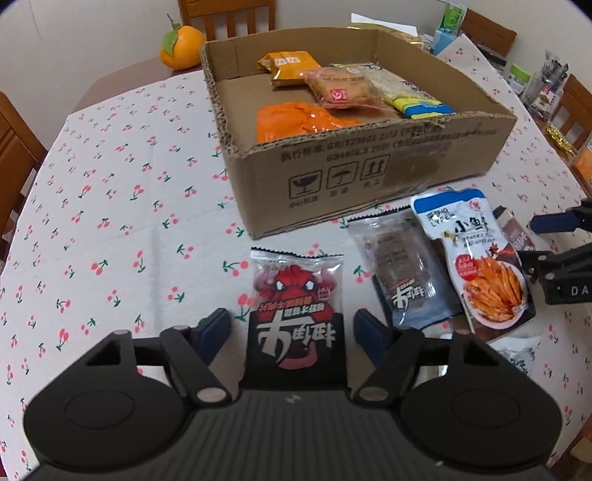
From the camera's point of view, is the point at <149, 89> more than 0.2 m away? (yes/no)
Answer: Yes.
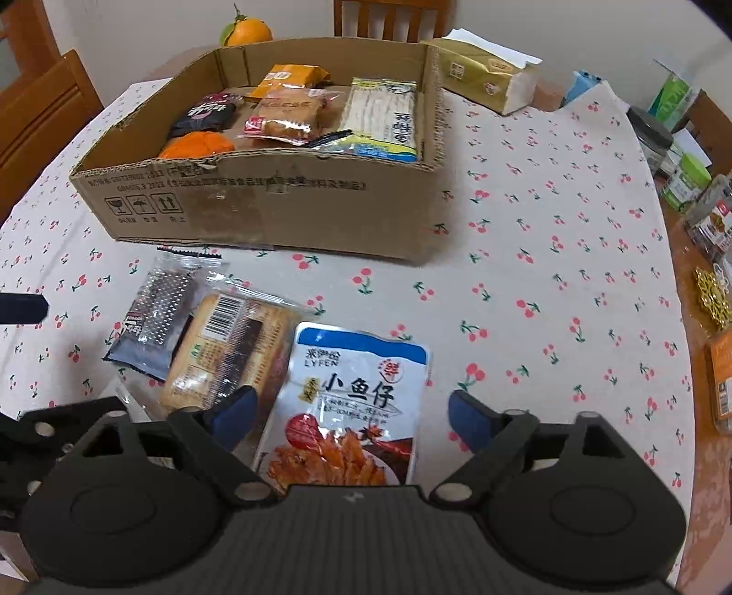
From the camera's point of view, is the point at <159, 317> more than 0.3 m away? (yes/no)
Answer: No.
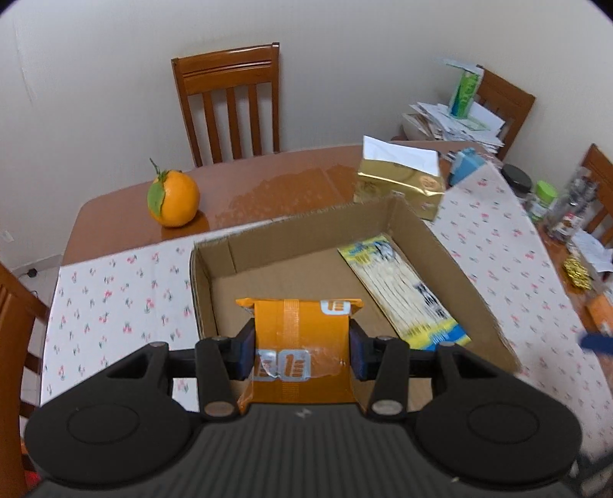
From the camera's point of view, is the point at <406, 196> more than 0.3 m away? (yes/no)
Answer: Yes.
